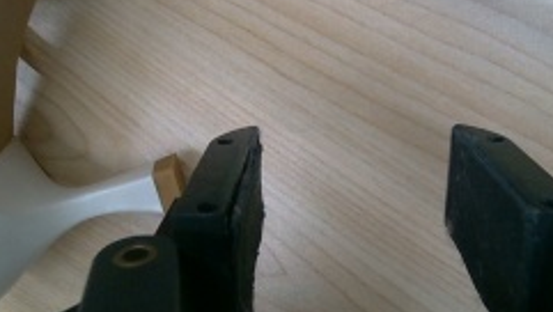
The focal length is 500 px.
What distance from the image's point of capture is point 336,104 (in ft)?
0.513

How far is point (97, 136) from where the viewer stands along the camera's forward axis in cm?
17.1

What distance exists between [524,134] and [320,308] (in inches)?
3.36

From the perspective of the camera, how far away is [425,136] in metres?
0.153

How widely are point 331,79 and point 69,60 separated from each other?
0.286 feet

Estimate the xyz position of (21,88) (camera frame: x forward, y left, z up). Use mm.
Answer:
(173, 85, 23)

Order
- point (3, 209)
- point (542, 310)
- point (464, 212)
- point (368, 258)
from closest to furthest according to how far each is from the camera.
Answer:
point (542, 310) < point (464, 212) < point (3, 209) < point (368, 258)

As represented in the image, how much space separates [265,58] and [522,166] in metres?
0.096

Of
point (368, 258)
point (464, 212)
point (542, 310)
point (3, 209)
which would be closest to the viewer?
point (542, 310)

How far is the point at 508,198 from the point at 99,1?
0.468ft

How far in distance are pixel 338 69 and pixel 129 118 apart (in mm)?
70

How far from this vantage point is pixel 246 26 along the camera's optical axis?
0.158 meters

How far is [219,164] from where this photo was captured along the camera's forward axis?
90mm

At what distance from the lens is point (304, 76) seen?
0.157 metres

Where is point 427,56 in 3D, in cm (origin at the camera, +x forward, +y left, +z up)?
(15.0, -4.7, 3.1)

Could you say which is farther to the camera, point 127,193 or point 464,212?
point 127,193

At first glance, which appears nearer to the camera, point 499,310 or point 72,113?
point 499,310

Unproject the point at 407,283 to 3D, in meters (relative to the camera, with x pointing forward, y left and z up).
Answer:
(0.159, -0.042, -0.041)

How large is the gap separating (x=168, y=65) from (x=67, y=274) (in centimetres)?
7.9

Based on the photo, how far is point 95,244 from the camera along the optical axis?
0.174 meters

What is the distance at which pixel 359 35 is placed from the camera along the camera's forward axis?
0.501ft

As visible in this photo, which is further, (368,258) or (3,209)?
(368,258)

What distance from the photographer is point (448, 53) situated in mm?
149
